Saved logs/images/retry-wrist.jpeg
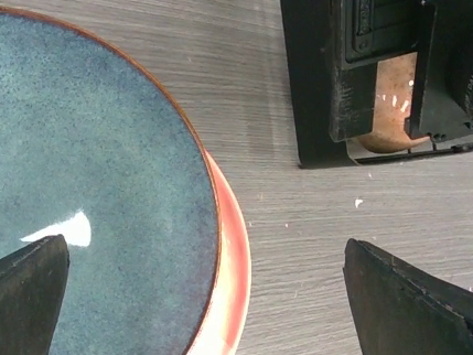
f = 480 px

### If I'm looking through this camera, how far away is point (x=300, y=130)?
14.1 inches

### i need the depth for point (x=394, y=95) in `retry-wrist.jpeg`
9.6 inches

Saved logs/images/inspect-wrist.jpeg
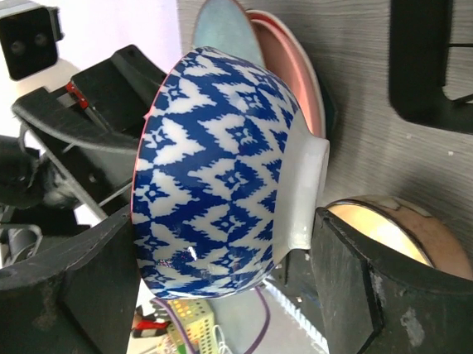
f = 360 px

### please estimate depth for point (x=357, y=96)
12.2 inches

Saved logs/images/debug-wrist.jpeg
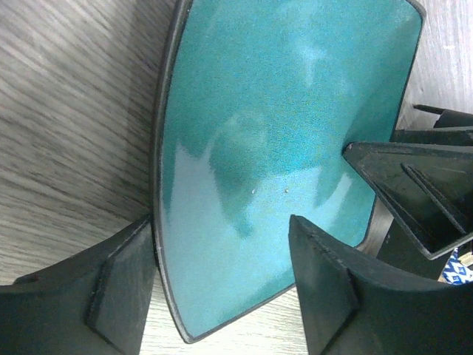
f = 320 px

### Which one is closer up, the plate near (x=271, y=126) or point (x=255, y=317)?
The plate near (x=271, y=126)

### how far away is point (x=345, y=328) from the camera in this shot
3.0 inches

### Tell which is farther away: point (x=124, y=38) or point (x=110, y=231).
Point (x=110, y=231)

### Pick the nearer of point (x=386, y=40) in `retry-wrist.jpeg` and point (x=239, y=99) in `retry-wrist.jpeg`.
Point (x=386, y=40) in `retry-wrist.jpeg`

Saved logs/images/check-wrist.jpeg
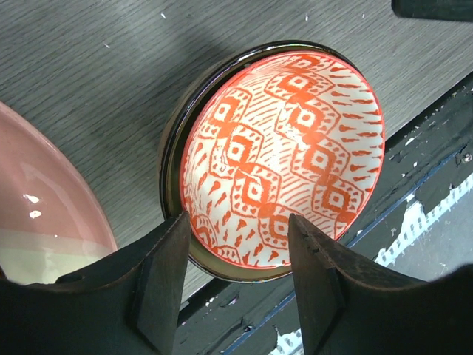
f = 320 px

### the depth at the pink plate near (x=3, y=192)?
5.0 inches

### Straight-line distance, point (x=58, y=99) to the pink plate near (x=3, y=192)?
2.5 inches

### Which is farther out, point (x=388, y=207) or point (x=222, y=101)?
Point (x=388, y=207)

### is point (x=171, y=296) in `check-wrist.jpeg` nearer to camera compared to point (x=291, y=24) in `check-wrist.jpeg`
Yes

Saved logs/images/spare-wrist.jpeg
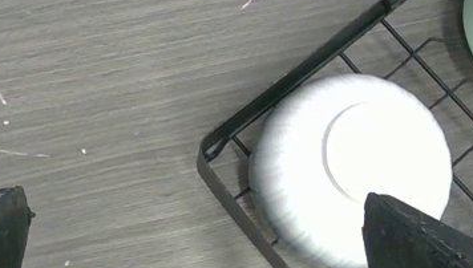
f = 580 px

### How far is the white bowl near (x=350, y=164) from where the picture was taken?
11.6 inches

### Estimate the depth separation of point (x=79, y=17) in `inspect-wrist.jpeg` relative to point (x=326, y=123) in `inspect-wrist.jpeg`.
10.8 inches

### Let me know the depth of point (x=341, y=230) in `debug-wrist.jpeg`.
10.0 inches

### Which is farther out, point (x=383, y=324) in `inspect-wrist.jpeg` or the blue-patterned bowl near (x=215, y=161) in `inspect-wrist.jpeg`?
The blue-patterned bowl near (x=215, y=161) in `inspect-wrist.jpeg`

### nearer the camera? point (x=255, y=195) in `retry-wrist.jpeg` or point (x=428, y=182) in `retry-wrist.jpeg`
Point (x=255, y=195) in `retry-wrist.jpeg`

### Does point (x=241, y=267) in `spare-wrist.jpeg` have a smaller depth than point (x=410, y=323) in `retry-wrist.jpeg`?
No

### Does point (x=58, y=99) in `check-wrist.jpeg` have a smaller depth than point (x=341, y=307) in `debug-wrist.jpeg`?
No

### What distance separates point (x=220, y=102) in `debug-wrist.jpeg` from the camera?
5.4 inches

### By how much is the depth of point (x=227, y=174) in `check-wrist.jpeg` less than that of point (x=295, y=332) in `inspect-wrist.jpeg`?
14.5 inches

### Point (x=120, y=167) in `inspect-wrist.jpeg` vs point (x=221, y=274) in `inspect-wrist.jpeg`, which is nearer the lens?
Point (x=221, y=274) in `inspect-wrist.jpeg`

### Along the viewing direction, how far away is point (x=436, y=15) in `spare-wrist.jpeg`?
16.2 inches

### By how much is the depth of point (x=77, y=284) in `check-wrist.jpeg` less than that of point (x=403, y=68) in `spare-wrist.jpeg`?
13.4 inches

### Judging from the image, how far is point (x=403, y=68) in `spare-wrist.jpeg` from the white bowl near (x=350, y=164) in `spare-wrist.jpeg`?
5.4 inches

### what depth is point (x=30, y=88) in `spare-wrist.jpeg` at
15.0 inches

